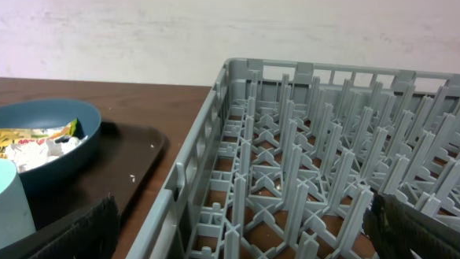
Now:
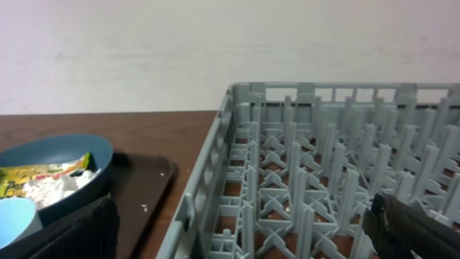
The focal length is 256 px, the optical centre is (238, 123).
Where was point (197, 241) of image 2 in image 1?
[186, 212]
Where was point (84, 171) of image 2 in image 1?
[70, 137]
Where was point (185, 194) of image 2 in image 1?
[176, 164]
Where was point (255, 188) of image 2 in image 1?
[248, 163]
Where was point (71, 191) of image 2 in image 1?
[56, 157]
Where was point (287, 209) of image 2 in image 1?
[278, 187]
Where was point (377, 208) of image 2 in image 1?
on the gripper
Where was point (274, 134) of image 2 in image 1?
[268, 113]
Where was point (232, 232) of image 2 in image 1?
[221, 206]
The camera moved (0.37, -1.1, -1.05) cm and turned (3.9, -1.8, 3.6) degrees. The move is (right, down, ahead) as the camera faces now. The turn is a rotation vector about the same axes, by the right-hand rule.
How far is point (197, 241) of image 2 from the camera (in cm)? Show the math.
In image 1: (186, 212)
Lens distortion: small
Without the rotation = (186, 212) rotated by (-3.9, 1.8, -3.6) degrees = (199, 234)
Shift in y = 234 - 241 = -7 px, too small to triangulate
Depth ~ 25.0 cm
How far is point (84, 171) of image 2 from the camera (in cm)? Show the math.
In image 1: (70, 137)
Lens distortion: small
Without the rotation = (70, 137) rotated by (-3.9, 1.8, -3.6) degrees = (82, 164)
Shift in y = 164 - 171 = -7 px, too small to triangulate
Depth ~ 39.6 cm
